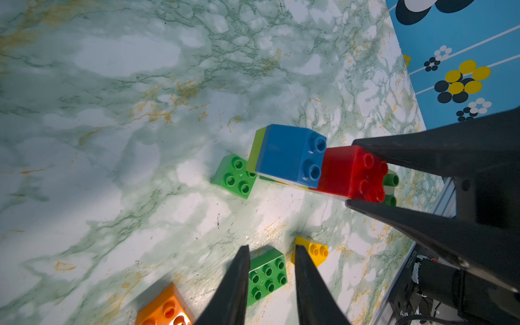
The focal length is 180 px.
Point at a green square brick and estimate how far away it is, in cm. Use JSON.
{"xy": [235, 175], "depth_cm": 17.4}
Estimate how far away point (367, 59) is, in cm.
36.9
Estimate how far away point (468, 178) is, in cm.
12.1
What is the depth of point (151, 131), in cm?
17.6
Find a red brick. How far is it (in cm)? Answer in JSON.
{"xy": [346, 172], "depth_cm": 11.7}
